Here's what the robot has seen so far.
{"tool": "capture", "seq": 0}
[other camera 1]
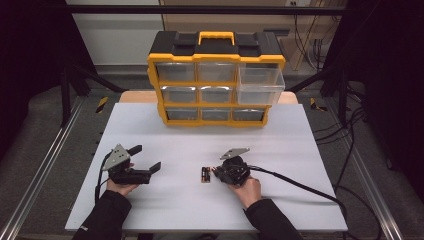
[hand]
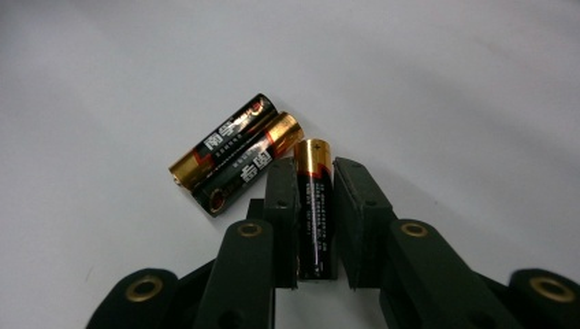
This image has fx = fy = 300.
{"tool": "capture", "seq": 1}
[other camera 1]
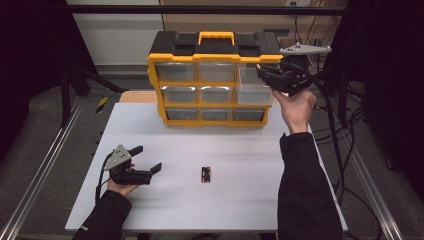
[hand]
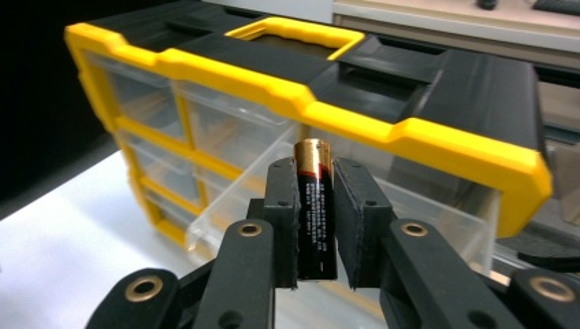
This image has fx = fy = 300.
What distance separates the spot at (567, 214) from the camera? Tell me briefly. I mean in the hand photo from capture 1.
Looks like 1.337 meters.
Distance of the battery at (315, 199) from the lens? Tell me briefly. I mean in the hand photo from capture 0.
That's 0.089 meters.
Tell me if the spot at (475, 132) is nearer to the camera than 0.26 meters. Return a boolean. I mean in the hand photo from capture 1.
True
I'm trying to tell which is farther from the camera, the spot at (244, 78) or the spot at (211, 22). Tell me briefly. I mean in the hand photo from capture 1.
The more distant is the spot at (211, 22).
